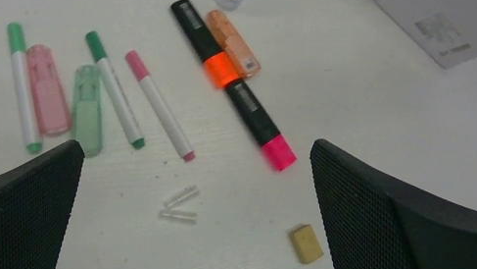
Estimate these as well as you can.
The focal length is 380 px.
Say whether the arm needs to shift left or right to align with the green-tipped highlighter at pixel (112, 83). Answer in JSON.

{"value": "left"}

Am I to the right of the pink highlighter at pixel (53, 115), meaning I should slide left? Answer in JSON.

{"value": true}

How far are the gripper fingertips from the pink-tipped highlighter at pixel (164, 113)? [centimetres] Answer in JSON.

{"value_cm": 23}

